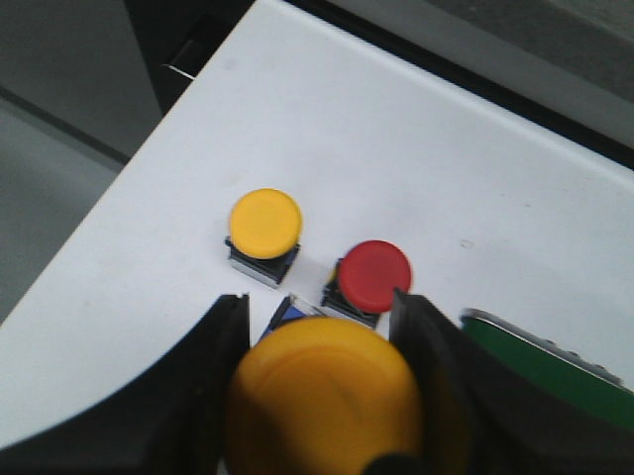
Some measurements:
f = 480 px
Which object has less sideways clearance from the picture's left border, the yellow button @ <264, 222> or the red button @ <374, 269>?
The yellow button.
Wiping the photo from its left edge toward its right edge, which gets reached sooner, the yellow button @ <264, 222> or the red button @ <374, 269>?
The yellow button.
